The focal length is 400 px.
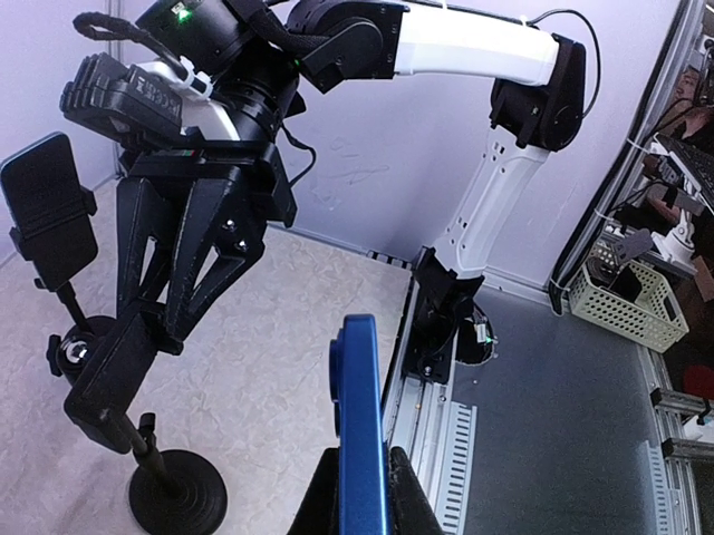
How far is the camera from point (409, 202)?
73.8 cm

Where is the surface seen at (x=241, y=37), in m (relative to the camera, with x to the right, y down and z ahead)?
(-0.074, -0.147, 0.214)

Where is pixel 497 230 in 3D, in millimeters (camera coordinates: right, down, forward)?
(170, -47, 463)

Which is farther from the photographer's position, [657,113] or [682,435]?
[682,435]

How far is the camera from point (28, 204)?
241 mm

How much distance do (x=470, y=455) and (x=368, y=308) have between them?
0.282 metres

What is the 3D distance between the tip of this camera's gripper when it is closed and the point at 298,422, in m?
0.402

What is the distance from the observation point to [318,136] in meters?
0.699

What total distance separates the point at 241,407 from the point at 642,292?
0.923m

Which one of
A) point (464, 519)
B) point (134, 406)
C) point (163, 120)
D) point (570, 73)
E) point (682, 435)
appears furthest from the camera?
point (682, 435)

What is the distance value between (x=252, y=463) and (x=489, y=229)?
39.3 centimetres

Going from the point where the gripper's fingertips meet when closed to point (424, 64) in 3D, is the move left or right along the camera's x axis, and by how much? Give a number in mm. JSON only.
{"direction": "right", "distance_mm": 49}

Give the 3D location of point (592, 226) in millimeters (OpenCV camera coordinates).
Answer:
(430, -76, 634)

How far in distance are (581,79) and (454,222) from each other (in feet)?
0.761

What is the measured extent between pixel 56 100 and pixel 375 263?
0.712 meters

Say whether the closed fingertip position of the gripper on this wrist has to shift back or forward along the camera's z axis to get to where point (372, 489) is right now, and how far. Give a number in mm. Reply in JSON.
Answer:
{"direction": "back", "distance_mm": 35}

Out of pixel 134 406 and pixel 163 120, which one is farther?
pixel 134 406

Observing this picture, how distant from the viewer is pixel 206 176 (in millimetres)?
181

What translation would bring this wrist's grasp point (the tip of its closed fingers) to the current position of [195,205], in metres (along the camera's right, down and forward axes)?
(-0.080, -0.081, 0.084)

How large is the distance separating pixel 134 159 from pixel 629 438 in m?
0.743

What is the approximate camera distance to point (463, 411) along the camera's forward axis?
1.684 ft

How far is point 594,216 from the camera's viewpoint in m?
0.629

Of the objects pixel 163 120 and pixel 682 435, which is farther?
pixel 682 435

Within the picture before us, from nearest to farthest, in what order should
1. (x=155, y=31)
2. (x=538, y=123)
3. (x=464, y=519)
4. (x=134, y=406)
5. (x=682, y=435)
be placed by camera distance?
1. (x=155, y=31)
2. (x=538, y=123)
3. (x=464, y=519)
4. (x=134, y=406)
5. (x=682, y=435)

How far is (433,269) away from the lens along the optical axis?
0.520 metres

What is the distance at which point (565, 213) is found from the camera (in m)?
0.664

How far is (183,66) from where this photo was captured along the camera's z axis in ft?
0.470
